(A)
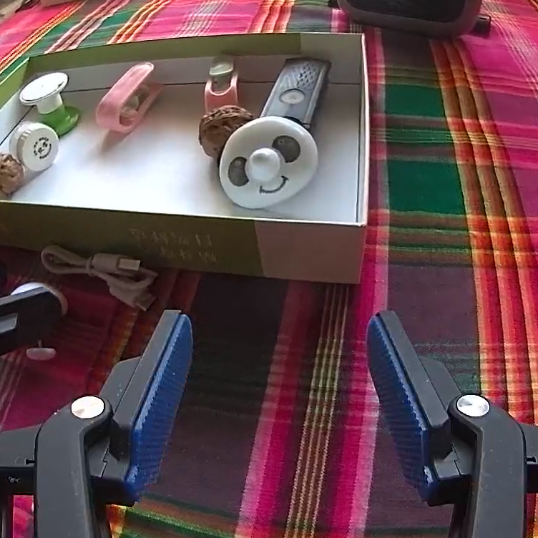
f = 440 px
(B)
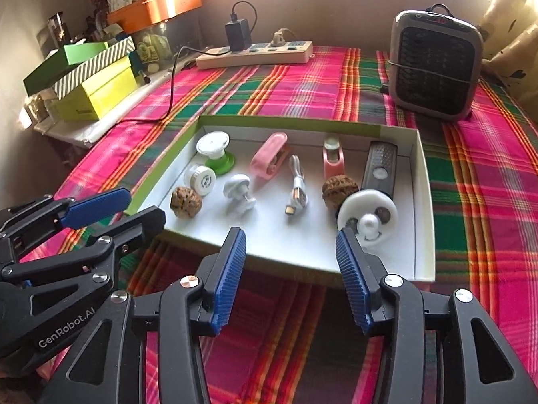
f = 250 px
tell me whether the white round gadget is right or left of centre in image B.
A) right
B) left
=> A)
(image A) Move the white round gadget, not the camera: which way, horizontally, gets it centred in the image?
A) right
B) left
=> A)
